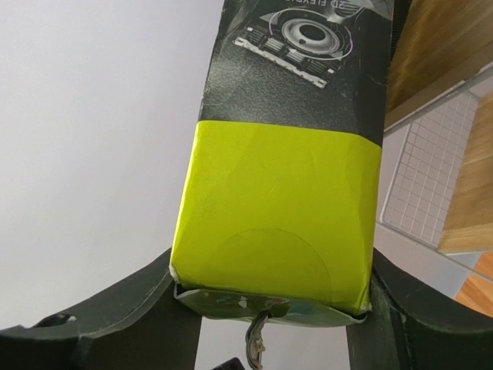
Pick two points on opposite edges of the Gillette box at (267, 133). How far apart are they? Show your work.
True size ≈ 4.7 cm
Edge pixels: (197, 123), (380, 150)
Size in the image = √((380 − 197)² + (150 − 123)²) = 185 px
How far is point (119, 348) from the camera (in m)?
0.06
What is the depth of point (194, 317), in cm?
11.5
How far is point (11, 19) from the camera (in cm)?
60.5
